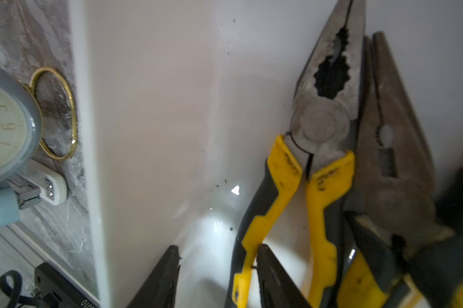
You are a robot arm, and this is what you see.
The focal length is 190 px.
<question>To push the pale blue alarm clock off the farther of the photo's left and right edges, which side of it do I poke, right or left?
1: right 2: left</question>
<answer>2</answer>
<question>Swiping the pale blue alarm clock toward the gripper: right or left, from the camera's view?
1: left 2: right</question>
<answer>2</answer>
